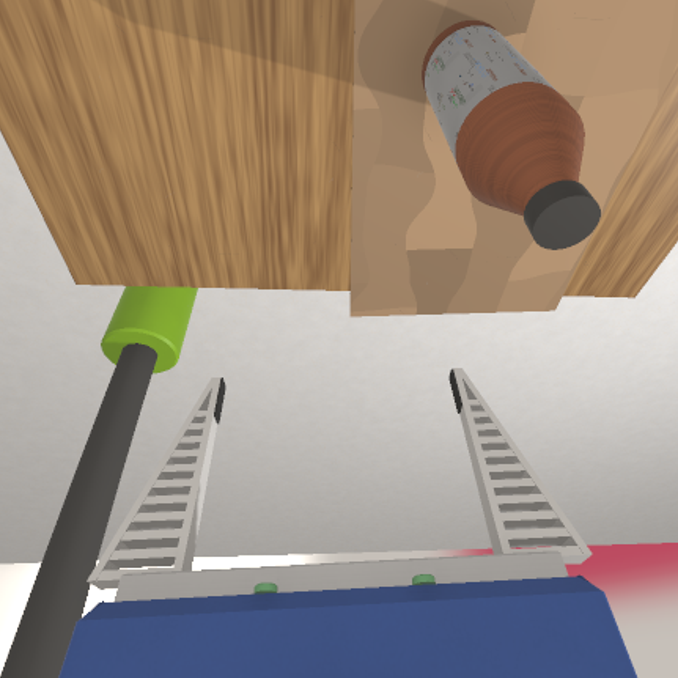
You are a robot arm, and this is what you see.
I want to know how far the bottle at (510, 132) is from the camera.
Estimated at 21.1 cm.
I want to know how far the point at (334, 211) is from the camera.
Estimated at 42.6 cm.
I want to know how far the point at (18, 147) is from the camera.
Estimated at 36.8 cm.
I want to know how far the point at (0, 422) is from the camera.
Estimated at 235.2 cm.
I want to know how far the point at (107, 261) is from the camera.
Estimated at 46.7 cm.
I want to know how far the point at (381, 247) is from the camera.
Estimated at 46.2 cm.
